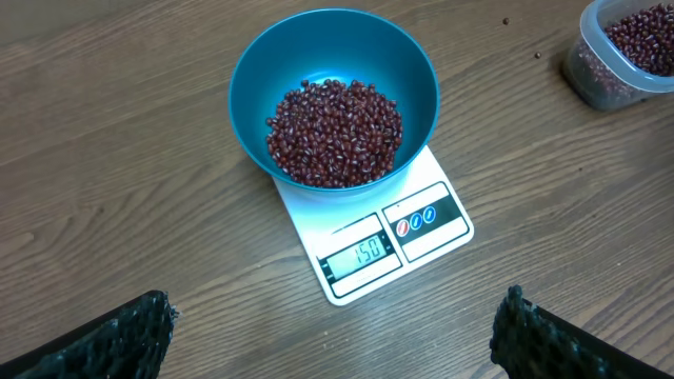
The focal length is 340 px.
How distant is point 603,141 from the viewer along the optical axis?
1.215 ft

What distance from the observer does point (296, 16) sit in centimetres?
29.5

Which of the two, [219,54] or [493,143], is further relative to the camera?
[219,54]

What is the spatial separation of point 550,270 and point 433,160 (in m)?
0.153

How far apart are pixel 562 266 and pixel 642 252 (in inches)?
3.25

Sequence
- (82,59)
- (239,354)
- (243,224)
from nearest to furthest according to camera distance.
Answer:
(239,354) < (243,224) < (82,59)

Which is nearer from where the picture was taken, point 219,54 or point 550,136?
point 550,136

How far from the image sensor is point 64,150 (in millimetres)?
372

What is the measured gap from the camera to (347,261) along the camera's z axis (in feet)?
1.026

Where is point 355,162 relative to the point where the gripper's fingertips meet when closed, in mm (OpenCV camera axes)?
(15, -58, 202)

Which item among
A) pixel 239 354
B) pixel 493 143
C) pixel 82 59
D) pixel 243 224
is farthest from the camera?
pixel 82 59

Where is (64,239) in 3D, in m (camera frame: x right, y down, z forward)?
(-0.275, 0.049, 0.339)

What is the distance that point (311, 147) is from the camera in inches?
11.95

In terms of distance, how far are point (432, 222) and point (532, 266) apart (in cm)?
10.7

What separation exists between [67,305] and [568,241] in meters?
0.485

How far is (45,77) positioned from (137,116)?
0.437 ft

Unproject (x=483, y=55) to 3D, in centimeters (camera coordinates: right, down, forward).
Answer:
(17.5, -16.3, 40.9)

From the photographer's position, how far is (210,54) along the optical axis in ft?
1.357

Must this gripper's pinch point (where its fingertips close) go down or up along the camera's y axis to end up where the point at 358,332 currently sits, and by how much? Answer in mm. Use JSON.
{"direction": "down", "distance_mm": 95}

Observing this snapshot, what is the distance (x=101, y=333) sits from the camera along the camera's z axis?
7.0 cm

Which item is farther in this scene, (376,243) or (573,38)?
(573,38)

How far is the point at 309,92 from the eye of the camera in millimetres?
340

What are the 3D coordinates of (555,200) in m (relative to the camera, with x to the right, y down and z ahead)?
(0.223, 0.010, 0.349)

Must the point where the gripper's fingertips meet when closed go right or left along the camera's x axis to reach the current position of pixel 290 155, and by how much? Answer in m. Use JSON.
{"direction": "left", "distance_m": 0.043}

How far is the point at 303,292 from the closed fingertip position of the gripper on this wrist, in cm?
23.6

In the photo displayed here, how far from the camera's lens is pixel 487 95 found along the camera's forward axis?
0.391 meters

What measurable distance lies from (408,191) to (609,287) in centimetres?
21.1
